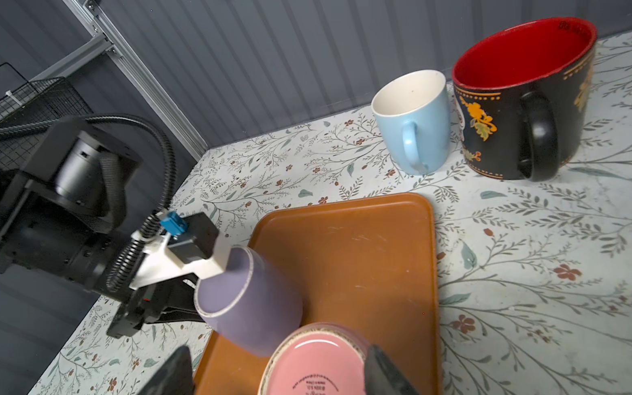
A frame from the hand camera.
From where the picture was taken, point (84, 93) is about 0.617 metres away.
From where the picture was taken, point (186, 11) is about 0.580 metres away.
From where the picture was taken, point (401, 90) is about 0.383 metres away.
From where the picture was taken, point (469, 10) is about 0.459 metres away.
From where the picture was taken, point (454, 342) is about 0.253 metres away.
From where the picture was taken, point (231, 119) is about 0.776 metres away.
